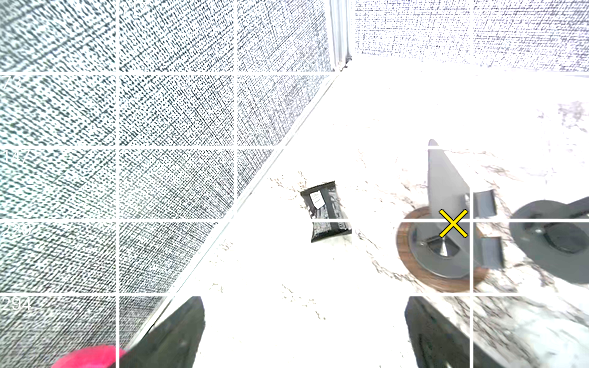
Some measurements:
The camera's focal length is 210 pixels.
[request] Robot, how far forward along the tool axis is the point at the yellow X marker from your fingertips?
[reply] Around 6.3 cm.
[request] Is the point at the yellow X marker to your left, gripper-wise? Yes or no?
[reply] No.
